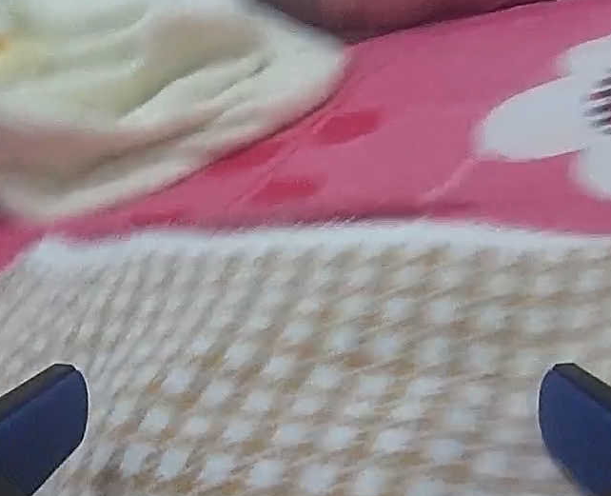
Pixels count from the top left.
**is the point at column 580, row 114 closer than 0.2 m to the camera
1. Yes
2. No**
2

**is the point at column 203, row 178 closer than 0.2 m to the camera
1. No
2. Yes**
1

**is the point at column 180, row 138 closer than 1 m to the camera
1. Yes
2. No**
1

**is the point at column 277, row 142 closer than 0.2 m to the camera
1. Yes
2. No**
2

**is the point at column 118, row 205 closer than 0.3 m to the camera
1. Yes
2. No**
2

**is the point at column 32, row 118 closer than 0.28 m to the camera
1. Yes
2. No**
2

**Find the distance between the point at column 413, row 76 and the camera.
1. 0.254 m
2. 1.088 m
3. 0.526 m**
3

